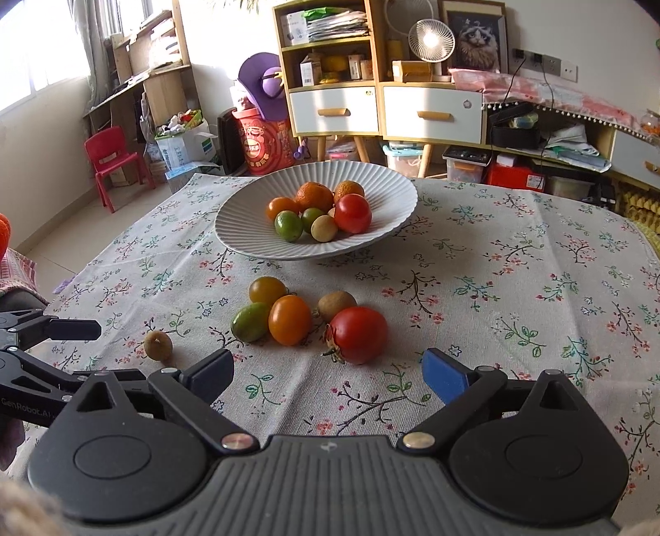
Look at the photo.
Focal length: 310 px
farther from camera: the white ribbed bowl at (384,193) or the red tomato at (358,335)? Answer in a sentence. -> Between the white ribbed bowl at (384,193) and the red tomato at (358,335), the one lying at greater depth is the white ribbed bowl.
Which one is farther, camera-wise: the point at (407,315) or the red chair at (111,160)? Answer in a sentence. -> Comparing the point at (407,315) with the red chair at (111,160), the object at greater depth is the red chair at (111,160).
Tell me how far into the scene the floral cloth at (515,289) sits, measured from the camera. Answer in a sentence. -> The floral cloth at (515,289) is at a depth of 22.4 centimetres.
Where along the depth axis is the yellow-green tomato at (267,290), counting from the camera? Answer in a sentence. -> In camera coordinates, the yellow-green tomato at (267,290) has a depth of 24.0 centimetres.
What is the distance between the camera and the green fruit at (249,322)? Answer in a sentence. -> The green fruit at (249,322) lies at roughly 21.6 centimetres from the camera.
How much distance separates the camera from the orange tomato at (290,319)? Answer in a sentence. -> The orange tomato at (290,319) is at a depth of 21.1 centimetres.
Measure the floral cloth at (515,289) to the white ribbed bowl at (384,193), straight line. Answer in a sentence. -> The floral cloth at (515,289) and the white ribbed bowl at (384,193) sit about 17.2 centimetres from each other.
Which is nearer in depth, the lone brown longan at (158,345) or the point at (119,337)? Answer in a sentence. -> Comparing how far the lone brown longan at (158,345) and the point at (119,337) are from the camera, the nearer is the lone brown longan at (158,345).
